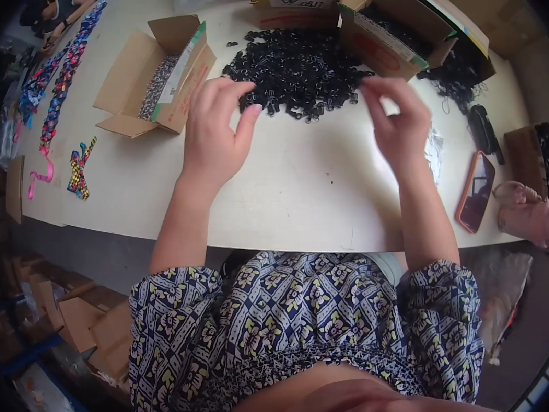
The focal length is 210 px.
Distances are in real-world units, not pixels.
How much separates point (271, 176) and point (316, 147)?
0.086 m

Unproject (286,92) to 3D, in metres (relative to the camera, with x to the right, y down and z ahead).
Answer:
(0.019, -0.183, 0.305)

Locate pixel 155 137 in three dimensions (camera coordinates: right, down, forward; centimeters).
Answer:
(-23.4, -13.4, 35.2)

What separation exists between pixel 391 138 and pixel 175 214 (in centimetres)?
26.3

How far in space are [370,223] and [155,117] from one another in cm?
36.4

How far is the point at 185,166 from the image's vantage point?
223mm

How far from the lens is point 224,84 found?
7.48 inches

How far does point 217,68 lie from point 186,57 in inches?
4.00

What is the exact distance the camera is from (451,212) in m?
0.294

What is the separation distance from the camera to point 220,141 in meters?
0.195

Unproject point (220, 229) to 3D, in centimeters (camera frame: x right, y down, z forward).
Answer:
(-8.9, 3.9, 34.2)

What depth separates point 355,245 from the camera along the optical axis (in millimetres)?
324

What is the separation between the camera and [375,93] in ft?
0.604

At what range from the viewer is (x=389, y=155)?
0.207 m

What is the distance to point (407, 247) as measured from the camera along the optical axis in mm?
283

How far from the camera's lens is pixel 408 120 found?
0.169 metres

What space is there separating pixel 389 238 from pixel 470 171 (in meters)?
0.240
